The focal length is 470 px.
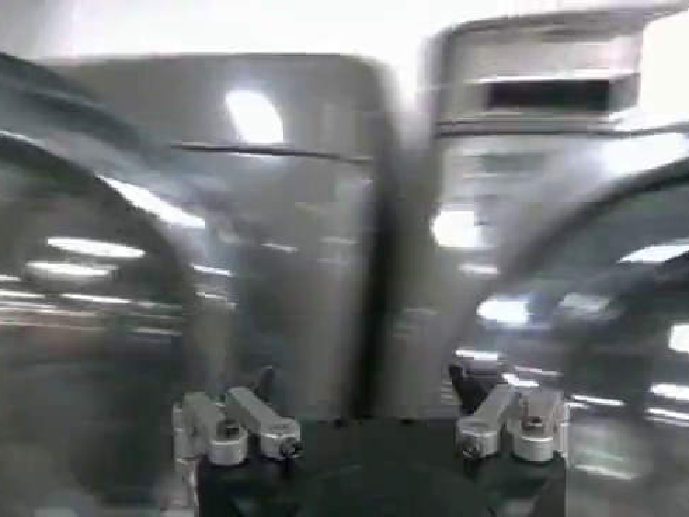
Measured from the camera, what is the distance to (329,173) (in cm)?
60.7

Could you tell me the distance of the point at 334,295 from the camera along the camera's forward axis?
0.59 m

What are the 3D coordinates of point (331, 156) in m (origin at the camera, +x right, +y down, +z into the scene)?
(-0.017, -0.132, 0.610)

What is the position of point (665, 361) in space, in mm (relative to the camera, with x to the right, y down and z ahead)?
(339, 109, 484)

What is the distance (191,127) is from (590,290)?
0.54 m

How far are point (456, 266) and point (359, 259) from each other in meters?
0.12

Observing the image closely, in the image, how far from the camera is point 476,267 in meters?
0.54

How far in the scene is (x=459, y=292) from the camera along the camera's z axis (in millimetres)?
540

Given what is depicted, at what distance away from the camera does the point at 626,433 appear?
0.48 meters

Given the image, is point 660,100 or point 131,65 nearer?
point 660,100

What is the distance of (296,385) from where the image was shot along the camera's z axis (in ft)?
1.88

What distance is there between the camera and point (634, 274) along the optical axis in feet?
1.64

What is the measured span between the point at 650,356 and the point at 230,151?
0.56m

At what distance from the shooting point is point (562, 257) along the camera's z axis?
521 mm

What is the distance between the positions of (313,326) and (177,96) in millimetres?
373

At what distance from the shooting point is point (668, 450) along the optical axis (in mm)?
471

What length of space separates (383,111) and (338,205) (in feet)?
0.45

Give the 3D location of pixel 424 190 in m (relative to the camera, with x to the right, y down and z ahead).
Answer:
(0.098, -0.083, 0.571)

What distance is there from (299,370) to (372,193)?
0.24m
